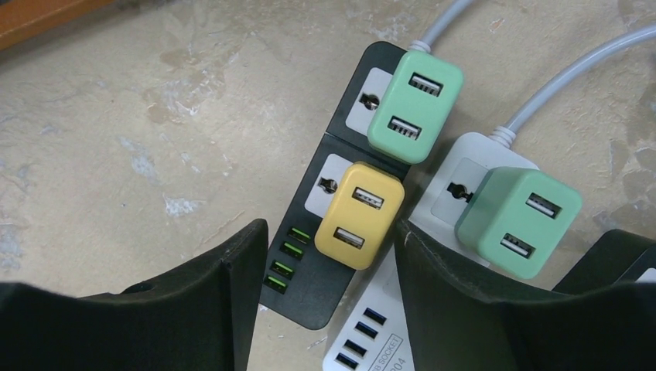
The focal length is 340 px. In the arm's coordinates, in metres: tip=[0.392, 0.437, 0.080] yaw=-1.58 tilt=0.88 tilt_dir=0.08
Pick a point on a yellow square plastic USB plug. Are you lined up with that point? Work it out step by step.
Yellow square plastic USB plug: at (370, 193)
Going straight down, the gripper lands at: (330, 225)
Error right in the image ≈ 0.018 m
Error up in the image ≈ 0.014 m
Image right, in the arm's axes = (cos(yaw), sin(yaw)) = (cos(-1.58), sin(-1.58)) = (-0.009, -1.000)
Image up, in the arm's axes = (-sin(yaw), cos(yaw)) = (1.000, -0.009)
Move = error right * image right + error up * image up = 0.018 * (-0.009, -1.000) + 0.014 * (1.000, -0.009) = (0.014, -0.018) m
Goal = tip + move = (0.392, 0.437) + (0.014, -0.018) = (0.406, 0.419) m
Length of the move = sqrt(0.014^2 + (-0.018)^2) = 0.023 m
Lined up (within 0.02 m)? 0.023 >= 0.02, so no
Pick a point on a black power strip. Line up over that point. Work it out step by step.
Black power strip: at (306, 281)
Going straight down, the gripper lands at: (330, 225)
Error right in the image ≈ -0.018 m
Error up in the image ≈ -0.036 m
Image right, in the arm's axes = (cos(yaw), sin(yaw)) = (cos(-1.58), sin(-1.58)) = (-0.009, -1.000)
Image up, in the arm's axes = (-sin(yaw), cos(yaw)) = (1.000, -0.009)
Move = error right * image right + error up * image up = -0.018 * (-0.009, -1.000) + (-0.036) * (1.000, -0.009) = (-0.036, 0.018) m
Goal = tip + move = (0.392, 0.437) + (-0.036, 0.018) = (0.356, 0.455) m
Length of the move = sqrt((-0.036)^2 + 0.018^2) = 0.040 m
Already lined up (within 0.02 m)? 0.040 >= 0.02, so no
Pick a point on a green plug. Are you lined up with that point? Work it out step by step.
Green plug: at (522, 209)
Going straight down, the gripper lands at: (330, 225)
Error right in the image ≈ 0.076 m
Error up in the image ≈ 0.009 m
Image right, in the arm's axes = (cos(yaw), sin(yaw)) = (cos(-1.58), sin(-1.58)) = (-0.009, -1.000)
Image up, in the arm's axes = (-sin(yaw), cos(yaw)) = (1.000, -0.009)
Move = error right * image right + error up * image up = 0.076 * (-0.009, -1.000) + 0.009 * (1.000, -0.009) = (0.008, -0.076) m
Goal = tip + move = (0.392, 0.437) + (0.008, -0.076) = (0.400, 0.361) m
Length of the move = sqrt(0.008^2 + (-0.076)^2) = 0.076 m
Lined up (within 0.02 m)? 0.076 >= 0.02, so no
